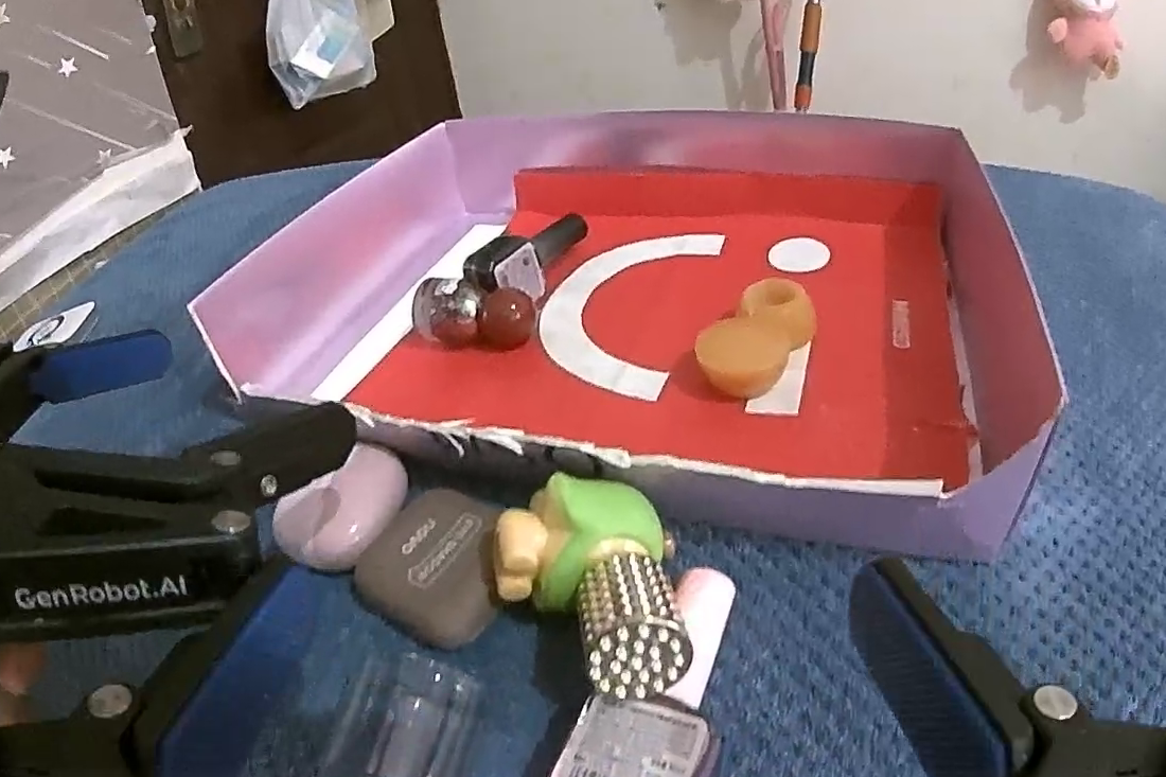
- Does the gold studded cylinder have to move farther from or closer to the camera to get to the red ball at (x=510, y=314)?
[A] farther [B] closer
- [A] farther
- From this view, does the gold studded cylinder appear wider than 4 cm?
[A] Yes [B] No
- [B] No
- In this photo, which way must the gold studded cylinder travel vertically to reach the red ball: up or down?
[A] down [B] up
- [B] up
